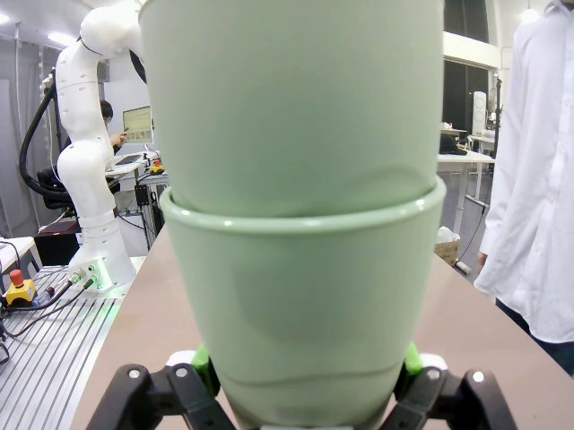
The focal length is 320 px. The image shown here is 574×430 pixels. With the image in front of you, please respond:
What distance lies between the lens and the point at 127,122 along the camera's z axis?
280.8cm

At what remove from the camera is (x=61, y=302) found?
2.312 ft

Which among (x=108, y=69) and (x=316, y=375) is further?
(x=108, y=69)

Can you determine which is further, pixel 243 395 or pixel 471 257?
pixel 471 257

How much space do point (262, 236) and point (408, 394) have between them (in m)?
0.065

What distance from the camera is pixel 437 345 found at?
1.234 ft

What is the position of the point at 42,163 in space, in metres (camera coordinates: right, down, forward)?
(-3.650, -0.942, 3.779)

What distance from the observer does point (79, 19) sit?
3.062 metres

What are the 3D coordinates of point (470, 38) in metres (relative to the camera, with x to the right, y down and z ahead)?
(3.783, -3.872, 5.093)

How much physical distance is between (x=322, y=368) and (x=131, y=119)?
330.0 cm

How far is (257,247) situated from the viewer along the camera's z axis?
0.063 meters

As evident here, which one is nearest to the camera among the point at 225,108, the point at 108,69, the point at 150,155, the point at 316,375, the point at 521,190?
the point at 225,108

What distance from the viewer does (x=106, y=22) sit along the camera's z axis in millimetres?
549

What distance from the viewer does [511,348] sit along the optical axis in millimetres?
341

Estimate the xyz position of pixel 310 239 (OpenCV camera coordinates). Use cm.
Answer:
(0.5, 0.3, 6.1)

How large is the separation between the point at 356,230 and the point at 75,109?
2.646 feet

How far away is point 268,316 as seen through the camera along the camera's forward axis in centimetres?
7.1

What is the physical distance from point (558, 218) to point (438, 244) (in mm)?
1872

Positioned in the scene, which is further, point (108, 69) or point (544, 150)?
point (108, 69)

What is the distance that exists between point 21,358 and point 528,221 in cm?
109.4

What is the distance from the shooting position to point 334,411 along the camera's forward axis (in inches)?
3.42

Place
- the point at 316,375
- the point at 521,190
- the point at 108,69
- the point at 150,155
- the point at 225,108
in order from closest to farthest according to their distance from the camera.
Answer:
the point at 225,108 < the point at 316,375 < the point at 521,190 < the point at 150,155 < the point at 108,69

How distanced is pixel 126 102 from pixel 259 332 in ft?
16.179
